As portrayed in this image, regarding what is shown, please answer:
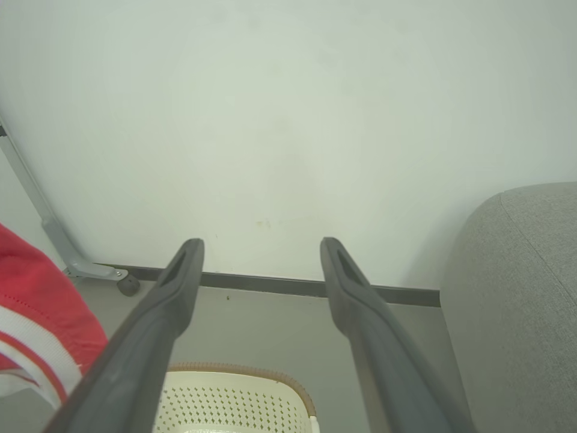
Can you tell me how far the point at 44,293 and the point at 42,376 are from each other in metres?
0.043

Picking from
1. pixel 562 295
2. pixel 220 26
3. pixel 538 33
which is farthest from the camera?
pixel 220 26

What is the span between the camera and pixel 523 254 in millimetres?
339

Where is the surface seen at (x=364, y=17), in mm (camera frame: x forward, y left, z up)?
(439, -108, 284)

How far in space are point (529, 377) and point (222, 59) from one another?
23.34 inches

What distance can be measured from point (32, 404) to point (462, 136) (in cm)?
96.9

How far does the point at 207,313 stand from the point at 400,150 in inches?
22.46

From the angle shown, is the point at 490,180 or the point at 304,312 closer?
the point at 490,180

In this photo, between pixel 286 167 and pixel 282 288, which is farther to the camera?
pixel 282 288

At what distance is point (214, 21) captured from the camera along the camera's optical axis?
1.589ft

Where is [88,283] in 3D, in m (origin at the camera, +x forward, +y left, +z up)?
(0.863, 0.628, -0.208)

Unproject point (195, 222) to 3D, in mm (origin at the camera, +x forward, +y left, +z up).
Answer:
(703, 227, -15)

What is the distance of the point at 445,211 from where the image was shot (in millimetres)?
553

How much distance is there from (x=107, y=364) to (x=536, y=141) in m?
0.600

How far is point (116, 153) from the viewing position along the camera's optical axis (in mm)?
653

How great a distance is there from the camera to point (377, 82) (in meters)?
0.476

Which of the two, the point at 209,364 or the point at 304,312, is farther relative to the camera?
the point at 304,312

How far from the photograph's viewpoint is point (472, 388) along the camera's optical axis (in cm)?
37.5

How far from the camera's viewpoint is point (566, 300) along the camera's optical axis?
0.265 meters

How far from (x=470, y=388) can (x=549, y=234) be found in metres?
0.223

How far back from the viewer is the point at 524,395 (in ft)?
0.875

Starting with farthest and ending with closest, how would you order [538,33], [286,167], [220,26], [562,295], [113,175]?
1. [113,175]
2. [286,167]
3. [220,26]
4. [538,33]
5. [562,295]

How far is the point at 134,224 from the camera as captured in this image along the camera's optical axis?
751mm
